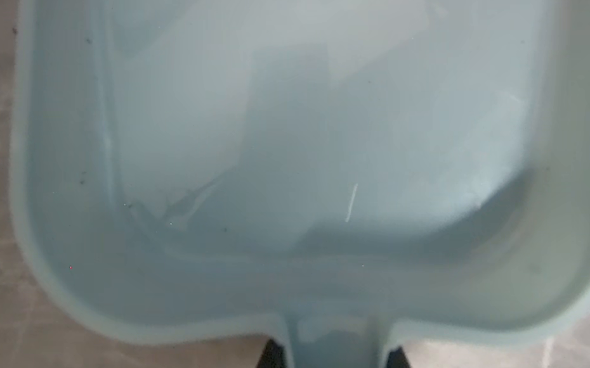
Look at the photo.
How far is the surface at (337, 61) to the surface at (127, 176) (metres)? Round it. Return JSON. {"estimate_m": 0.06}
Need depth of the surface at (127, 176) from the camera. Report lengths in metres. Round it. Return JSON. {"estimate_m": 0.11}
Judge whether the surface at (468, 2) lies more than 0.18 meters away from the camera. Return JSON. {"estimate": false}
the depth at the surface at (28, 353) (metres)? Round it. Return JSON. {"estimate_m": 0.12}
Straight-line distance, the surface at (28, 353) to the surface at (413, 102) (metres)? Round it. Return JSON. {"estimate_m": 0.11}
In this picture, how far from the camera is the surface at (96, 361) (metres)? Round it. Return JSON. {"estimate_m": 0.12}
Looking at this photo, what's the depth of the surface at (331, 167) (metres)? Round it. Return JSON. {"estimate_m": 0.11}
